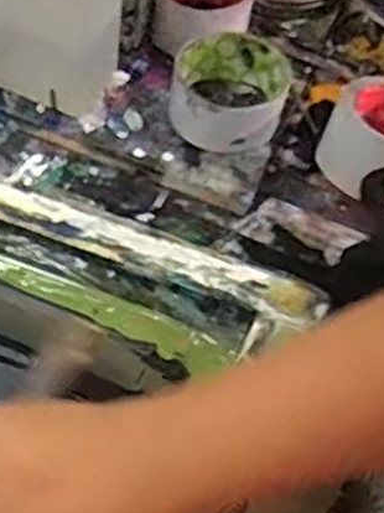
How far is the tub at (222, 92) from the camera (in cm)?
62.9
